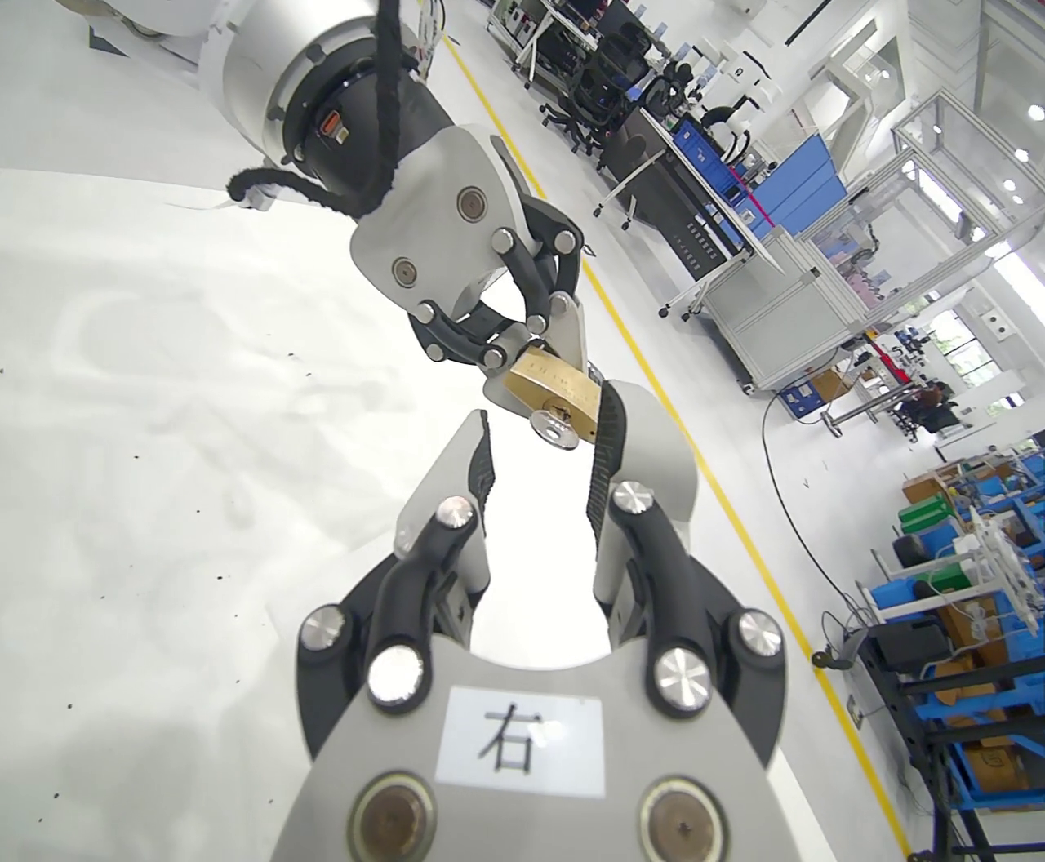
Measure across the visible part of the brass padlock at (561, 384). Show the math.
Actual span ≈ 2.1 cm
Edge pixels: (547, 410), (572, 366)
Apparent span = √((572 - 547)² + (410 - 366)²) = 51 px
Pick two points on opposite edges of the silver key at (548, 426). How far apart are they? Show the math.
Actual span ≈ 2.2 cm
Edge pixels: (531, 414), (576, 445)
Apparent span = √((576 - 531)² + (445 - 414)²) = 55 px
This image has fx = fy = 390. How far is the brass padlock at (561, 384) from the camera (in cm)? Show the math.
Depth = focal length · actual span / apparent span = 390 · 2.1 / 51 = 16.1 cm
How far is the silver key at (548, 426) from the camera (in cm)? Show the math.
Depth = focal length · actual span / apparent span = 390 · 2.2 / 55 = 15.6 cm
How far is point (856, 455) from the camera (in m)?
3.876
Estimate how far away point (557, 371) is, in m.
0.157
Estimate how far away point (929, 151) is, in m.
2.330
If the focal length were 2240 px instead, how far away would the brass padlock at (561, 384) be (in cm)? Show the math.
Depth = focal length · actual span / apparent span = 2240 · 2.1 / 51 = 92.2 cm
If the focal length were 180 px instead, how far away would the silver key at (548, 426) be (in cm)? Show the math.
Depth = focal length · actual span / apparent span = 180 · 2.2 / 55 = 7.2 cm
